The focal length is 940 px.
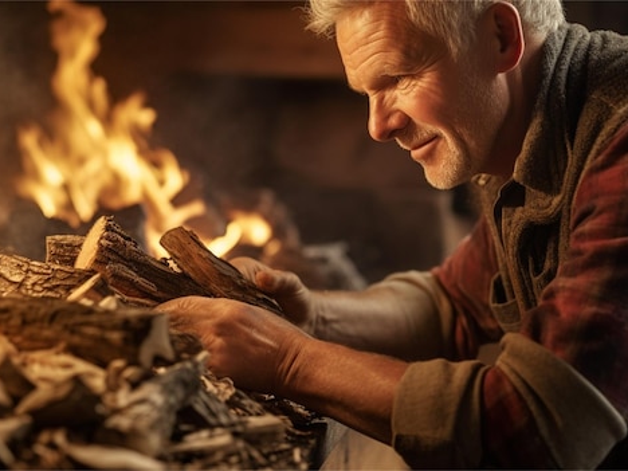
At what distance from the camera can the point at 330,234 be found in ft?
17.5

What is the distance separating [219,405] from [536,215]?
0.96 m

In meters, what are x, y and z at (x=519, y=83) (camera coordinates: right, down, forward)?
(0.50, -0.37, 2.31)

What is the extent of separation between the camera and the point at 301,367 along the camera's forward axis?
208cm

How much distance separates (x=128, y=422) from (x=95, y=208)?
209cm

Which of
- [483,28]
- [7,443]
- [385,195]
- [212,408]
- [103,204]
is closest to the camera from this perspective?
[7,443]

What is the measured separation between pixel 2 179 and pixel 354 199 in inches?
85.2

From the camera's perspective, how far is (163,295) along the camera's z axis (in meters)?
2.23

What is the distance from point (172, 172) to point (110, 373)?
2452 mm

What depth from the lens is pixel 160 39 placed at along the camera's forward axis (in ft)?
16.0

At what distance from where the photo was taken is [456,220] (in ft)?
15.5

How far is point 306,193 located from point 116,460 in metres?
4.17

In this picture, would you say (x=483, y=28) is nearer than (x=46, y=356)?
No

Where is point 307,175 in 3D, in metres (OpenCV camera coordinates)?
(-0.04, -0.36, 5.61)

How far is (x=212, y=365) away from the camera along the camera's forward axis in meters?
2.06

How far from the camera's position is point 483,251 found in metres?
2.86

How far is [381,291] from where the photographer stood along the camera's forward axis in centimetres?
295

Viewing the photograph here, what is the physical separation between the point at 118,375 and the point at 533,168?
1130 mm

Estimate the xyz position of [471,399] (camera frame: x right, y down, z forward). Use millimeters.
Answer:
(311, 323, 1864)

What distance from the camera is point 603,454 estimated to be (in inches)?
72.4

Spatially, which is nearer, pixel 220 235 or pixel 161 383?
pixel 161 383

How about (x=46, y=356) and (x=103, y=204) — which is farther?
(x=103, y=204)

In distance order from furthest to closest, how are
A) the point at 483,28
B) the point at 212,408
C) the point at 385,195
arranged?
the point at 385,195, the point at 483,28, the point at 212,408
